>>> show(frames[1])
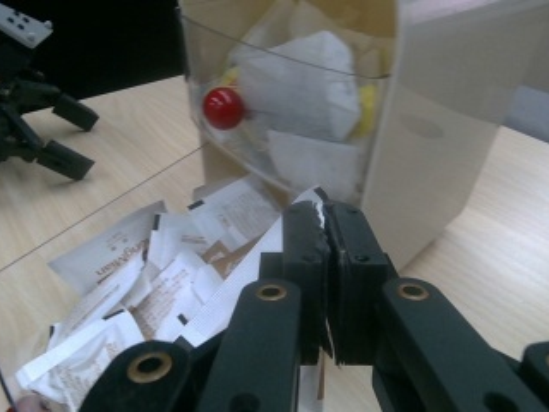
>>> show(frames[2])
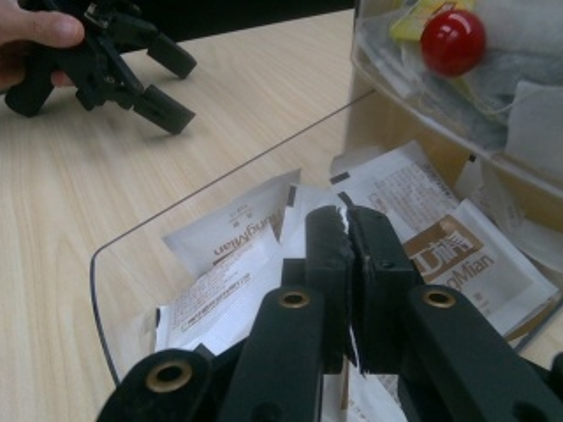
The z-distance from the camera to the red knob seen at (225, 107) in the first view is six inches.
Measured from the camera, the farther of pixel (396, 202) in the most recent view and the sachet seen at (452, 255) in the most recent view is pixel (396, 202) in the most recent view.
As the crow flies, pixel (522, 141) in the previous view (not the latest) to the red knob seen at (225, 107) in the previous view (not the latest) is sixteen inches.
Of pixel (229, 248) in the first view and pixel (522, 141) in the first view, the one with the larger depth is pixel (522, 141) in the first view.
